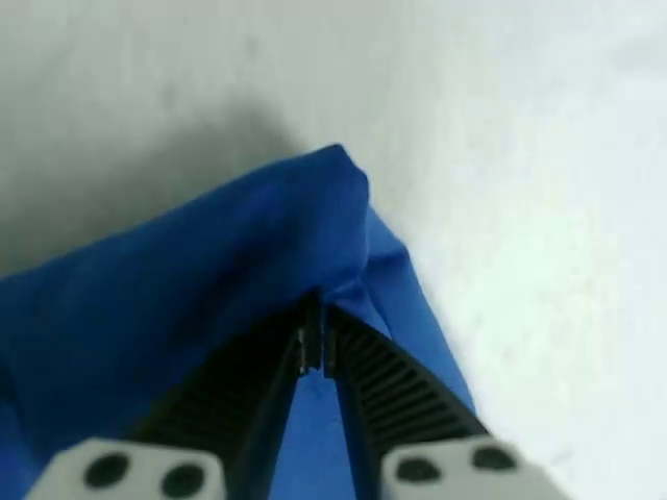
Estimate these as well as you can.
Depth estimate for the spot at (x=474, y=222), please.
13.0 cm
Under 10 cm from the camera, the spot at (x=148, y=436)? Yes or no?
Yes
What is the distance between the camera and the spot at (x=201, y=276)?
12.0 cm
